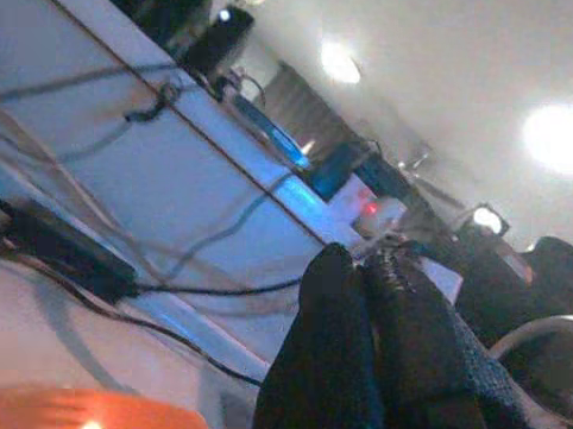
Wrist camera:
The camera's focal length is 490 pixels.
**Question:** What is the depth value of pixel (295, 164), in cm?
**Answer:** 53.4 cm from the camera.

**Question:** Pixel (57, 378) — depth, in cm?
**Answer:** 34.3 cm from the camera.

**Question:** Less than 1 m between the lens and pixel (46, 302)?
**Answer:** Yes.

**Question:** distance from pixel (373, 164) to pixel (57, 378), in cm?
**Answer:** It's about 46.9 cm.

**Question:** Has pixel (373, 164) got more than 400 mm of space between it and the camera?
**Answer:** Yes.

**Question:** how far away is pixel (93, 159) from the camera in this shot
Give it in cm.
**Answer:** Somewhere near 54.7 cm.

